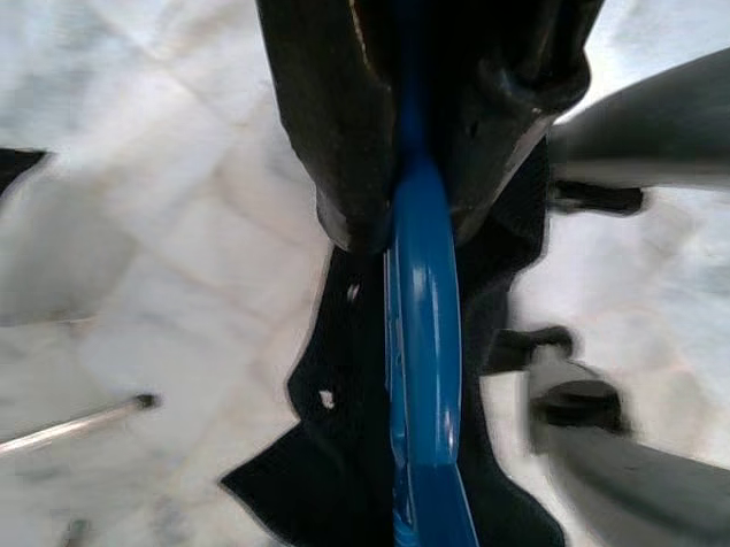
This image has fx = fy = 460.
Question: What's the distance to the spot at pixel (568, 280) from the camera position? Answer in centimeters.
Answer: Depth: 75.5 centimetres.

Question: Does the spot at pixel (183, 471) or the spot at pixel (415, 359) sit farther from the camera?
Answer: The spot at pixel (183, 471), it's more distant.

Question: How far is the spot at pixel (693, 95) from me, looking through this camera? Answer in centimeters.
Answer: Approximately 27.1 centimetres.

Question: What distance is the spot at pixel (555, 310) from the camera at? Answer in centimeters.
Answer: Its depth is about 76.3 centimetres.

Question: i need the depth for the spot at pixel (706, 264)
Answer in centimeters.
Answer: Its depth is about 73.2 centimetres.

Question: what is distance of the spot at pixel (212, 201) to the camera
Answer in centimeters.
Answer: The spot at pixel (212, 201) sits about 82.2 centimetres away.

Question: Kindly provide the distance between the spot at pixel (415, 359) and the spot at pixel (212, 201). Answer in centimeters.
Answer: approx 81.6 centimetres

